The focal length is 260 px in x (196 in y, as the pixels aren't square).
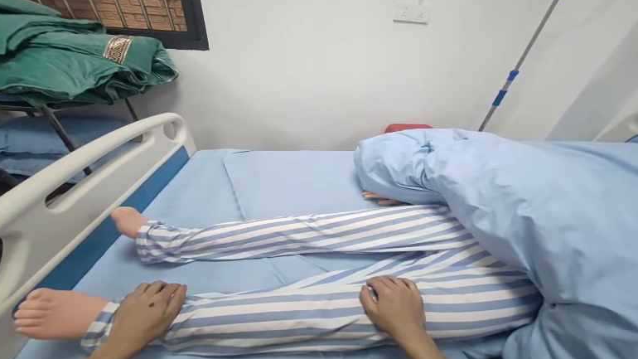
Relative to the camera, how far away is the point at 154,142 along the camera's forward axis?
819mm

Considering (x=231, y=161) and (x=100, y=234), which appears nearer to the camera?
(x=100, y=234)

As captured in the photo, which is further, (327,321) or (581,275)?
(327,321)

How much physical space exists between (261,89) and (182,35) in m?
0.486

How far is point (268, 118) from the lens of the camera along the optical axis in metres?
1.345

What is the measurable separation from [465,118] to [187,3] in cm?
168.1

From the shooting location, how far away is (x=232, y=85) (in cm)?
126.3

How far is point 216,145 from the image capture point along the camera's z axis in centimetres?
155.0

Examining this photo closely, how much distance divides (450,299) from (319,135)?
3.686 feet

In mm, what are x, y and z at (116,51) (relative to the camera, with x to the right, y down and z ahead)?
(-764, -638, 923)

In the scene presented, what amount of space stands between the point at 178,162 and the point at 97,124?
0.698 m

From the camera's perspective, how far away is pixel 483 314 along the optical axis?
47.3 cm

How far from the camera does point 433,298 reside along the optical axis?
483 mm

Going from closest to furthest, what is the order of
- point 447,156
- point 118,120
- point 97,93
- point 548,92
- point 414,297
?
point 414,297 < point 447,156 < point 97,93 < point 548,92 < point 118,120

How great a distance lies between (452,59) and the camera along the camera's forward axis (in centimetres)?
127.9

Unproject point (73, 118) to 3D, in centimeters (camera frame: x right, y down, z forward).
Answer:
(-120.1, -39.9, 125.9)

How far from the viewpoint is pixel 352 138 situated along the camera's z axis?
1462mm

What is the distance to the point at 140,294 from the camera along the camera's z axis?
1.562ft

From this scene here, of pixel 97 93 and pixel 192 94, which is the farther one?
pixel 192 94

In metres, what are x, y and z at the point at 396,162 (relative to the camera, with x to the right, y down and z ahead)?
(0.214, -0.064, 0.697)

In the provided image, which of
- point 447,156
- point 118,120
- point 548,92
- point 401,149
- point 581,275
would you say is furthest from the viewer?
point 118,120

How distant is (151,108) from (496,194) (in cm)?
160.5

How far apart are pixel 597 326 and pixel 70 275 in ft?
2.901
